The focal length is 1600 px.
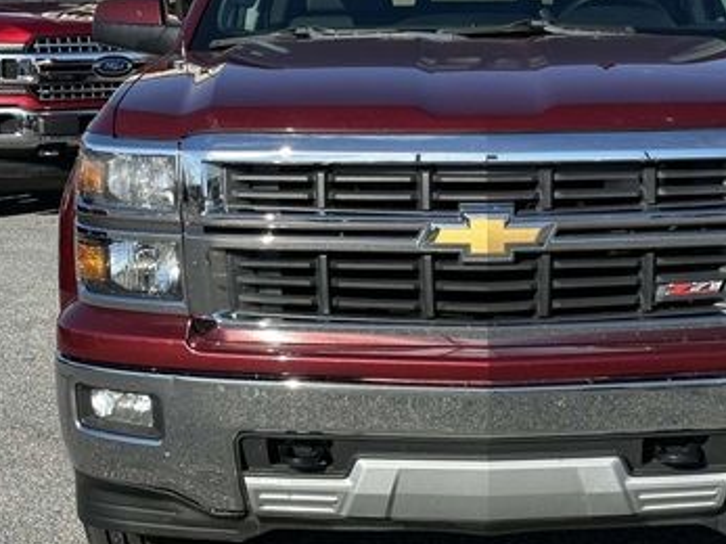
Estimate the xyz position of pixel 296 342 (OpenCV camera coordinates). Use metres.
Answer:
(-0.15, 0.16, 3.57)

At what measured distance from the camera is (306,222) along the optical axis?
356cm

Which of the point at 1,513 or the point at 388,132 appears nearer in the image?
the point at 388,132

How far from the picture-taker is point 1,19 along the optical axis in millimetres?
10520

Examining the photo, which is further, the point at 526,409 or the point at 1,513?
the point at 1,513

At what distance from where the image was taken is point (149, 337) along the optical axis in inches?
144

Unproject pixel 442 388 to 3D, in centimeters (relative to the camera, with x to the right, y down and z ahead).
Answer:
(17, 25, 344)

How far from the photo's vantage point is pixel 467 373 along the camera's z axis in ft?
11.3

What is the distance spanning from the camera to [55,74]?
10.3m

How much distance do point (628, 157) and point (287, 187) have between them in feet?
2.49

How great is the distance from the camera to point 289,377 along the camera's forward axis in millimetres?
3520

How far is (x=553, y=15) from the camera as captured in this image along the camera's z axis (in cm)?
489

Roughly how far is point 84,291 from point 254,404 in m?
0.57

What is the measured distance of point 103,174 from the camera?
150 inches

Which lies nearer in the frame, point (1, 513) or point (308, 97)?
point (308, 97)

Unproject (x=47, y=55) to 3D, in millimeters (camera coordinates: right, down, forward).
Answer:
(-2017, -1386, 10334)

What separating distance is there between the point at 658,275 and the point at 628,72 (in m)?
0.58

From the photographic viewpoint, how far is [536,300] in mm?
3529

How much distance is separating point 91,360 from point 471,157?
1005 mm

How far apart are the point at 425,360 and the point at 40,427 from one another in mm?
2624

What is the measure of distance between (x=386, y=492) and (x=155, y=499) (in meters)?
0.59
